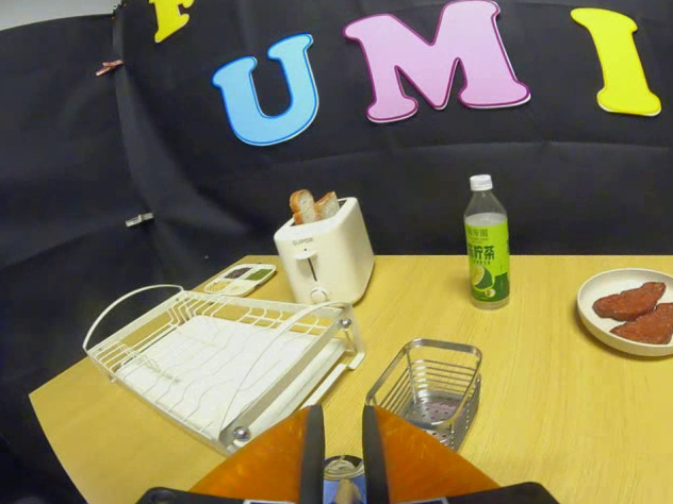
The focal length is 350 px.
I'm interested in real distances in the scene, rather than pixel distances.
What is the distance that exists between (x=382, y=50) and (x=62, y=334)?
127.9 cm

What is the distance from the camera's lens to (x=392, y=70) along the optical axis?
24.88 inches

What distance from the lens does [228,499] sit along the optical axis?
0.204 ft

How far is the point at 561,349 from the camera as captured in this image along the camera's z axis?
0.334 meters

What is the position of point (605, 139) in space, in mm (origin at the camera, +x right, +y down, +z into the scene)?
(524, -267, 501)

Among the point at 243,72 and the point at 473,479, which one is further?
the point at 243,72

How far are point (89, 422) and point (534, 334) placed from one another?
2.290 ft

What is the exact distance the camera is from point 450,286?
1.829 feet

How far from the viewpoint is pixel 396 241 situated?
31.46 inches

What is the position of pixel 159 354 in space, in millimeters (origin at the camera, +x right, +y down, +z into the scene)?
(-317, 204, 538)

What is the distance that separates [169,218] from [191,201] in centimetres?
13.9

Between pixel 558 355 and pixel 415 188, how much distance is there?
502mm

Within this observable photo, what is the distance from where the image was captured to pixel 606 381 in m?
0.258

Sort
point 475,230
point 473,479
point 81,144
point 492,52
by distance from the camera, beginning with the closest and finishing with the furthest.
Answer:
point 473,479 < point 475,230 < point 492,52 < point 81,144

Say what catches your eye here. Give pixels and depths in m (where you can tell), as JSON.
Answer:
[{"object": "wooden table", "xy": [593, 427], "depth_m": 0.212}, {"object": "green-labelled bottle", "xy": [488, 242], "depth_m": 0.423}, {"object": "white plate", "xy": [605, 287], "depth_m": 0.392}, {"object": "wire basket", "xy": [427, 389]}, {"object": "white toaster", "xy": [325, 249], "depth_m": 0.525}, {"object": "white dish rack", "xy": [220, 358], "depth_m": 0.486}]

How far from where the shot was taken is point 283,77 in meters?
0.736

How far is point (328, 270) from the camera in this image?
0.537m

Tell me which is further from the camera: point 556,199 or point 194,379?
point 556,199
